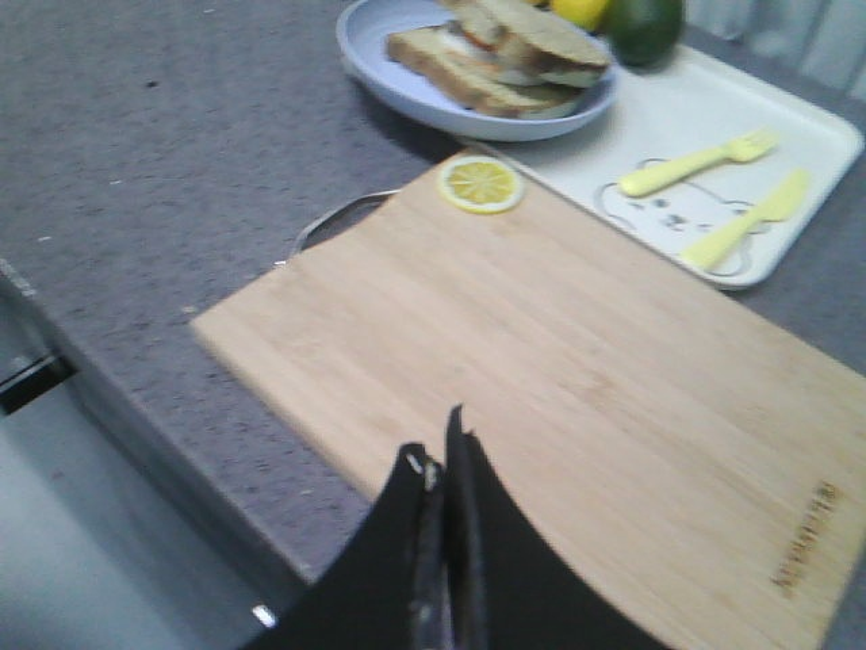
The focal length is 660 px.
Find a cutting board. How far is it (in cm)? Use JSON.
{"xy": [568, 366], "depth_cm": 36.4}
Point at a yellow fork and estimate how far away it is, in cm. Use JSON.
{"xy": [694, 161], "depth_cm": 51.1}
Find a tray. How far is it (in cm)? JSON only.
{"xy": [678, 123], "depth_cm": 56.3}
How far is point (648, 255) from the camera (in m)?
0.429
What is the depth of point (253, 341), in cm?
35.2
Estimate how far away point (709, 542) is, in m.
0.304
